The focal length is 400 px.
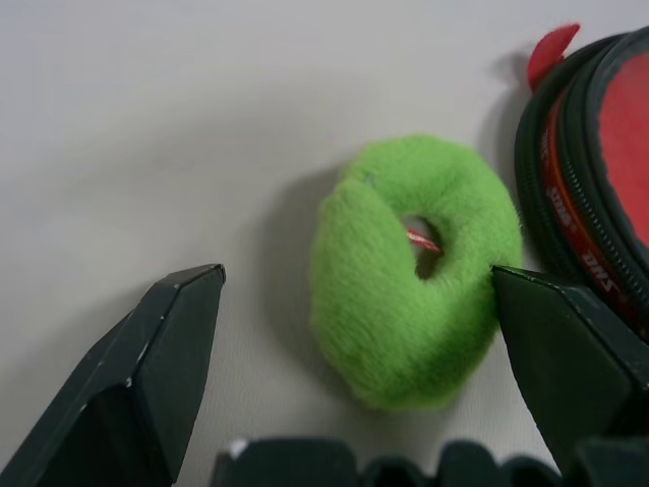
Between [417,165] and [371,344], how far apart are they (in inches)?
1.96

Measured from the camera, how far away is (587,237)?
0.110 m

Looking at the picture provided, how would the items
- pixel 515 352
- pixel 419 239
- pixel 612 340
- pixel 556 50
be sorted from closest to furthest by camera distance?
pixel 612 340 → pixel 515 352 → pixel 419 239 → pixel 556 50

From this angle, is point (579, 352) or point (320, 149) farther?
point (320, 149)

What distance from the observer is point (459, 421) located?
10.1 centimetres

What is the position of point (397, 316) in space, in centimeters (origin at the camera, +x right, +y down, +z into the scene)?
(1.6, 1.6, 8.9)

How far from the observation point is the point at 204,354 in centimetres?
8.3

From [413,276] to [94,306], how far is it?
3.15 inches

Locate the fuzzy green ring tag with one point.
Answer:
[411,268]

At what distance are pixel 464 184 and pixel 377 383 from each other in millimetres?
59

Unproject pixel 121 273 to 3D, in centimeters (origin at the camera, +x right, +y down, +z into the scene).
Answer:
(-5.4, 0.8, 10.6)

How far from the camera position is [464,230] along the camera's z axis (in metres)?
0.107

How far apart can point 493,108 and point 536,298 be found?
9.9cm

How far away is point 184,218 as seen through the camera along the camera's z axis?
0.115m

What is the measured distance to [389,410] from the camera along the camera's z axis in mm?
100

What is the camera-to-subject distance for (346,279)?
91mm

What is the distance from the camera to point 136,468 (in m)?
0.062
